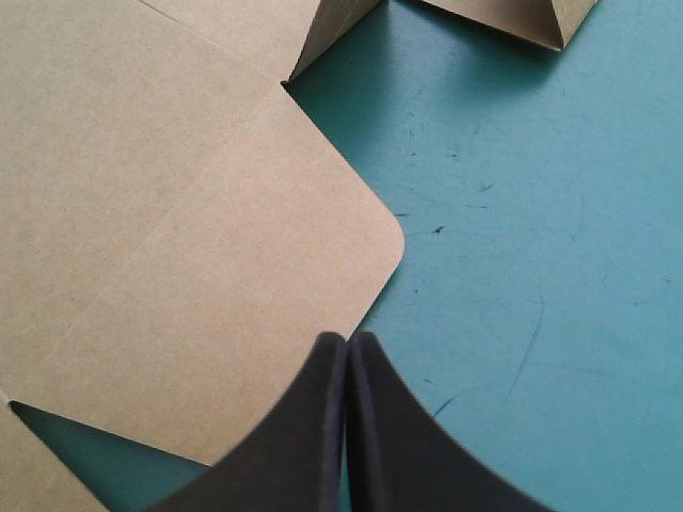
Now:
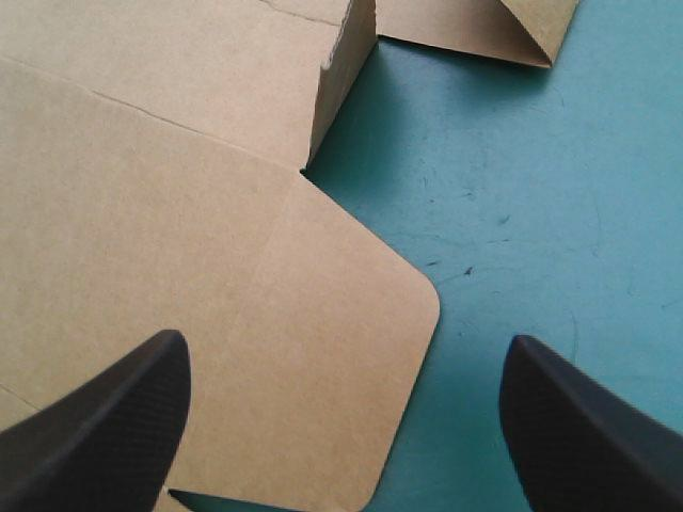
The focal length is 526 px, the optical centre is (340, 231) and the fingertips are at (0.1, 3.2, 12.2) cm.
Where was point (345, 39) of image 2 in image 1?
out of view
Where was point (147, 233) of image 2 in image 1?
[83, 108]
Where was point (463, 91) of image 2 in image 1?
[467, 60]
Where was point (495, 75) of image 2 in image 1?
[502, 53]
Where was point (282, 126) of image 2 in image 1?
[271, 39]
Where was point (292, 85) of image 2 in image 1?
[292, 8]
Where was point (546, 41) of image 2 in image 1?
[564, 20]
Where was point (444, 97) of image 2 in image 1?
[446, 61]
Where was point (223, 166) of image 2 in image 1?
[194, 60]
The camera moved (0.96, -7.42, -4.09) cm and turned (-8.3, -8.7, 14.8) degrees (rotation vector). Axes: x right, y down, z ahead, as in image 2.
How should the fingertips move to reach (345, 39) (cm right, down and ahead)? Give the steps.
Match in image 1: out of view, so can't triangulate
Depth ~ 24.6 cm
Right of the camera = (x - centre x) * depth / focal length = (345 - 340) * 24.6 / 526 = 0.2 cm
Down from the camera = (y - centre y) * depth / focal length = (39 - 231) * 24.6 / 526 = -9.0 cm
From the fingertips = (right, down, depth) - fingertips = (0.2, -9.0, 24.6) - (0.1, 3.2, 12.2) = (0.1, -12.2, 12.4) cm
Between the fingers? no
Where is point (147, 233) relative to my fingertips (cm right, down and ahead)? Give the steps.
Match in image 1: (83, 108)
Lens distortion: small
With the camera's turn undone = (83, 108) rotated by (8.3, 8.7, -14.8) degrees = (137, 95)
Parallax in y = 95 - 233 = -138 px
Pixels from centre = 95 - 231 = -136 px
Depth = (focal length * move down - pixels from centre * move ahead) / parallax = (526 * (-7.42) - (-136) * (-4.09)) / (-138) = (-3902.92 - 556.24) / (-138) = -4459.16 / (-138) = 32.3 cm
Right of the camera ~ -11.7 cm
Down from the camera ~ 0.1 cm
From the fingertips = (right, down, depth) - fingertips = (-11.7, 0.1, 32.3) - (0.1, 3.2, 12.2) = (-11.8, -3.1, 20.1) cm
Between the fingers? no
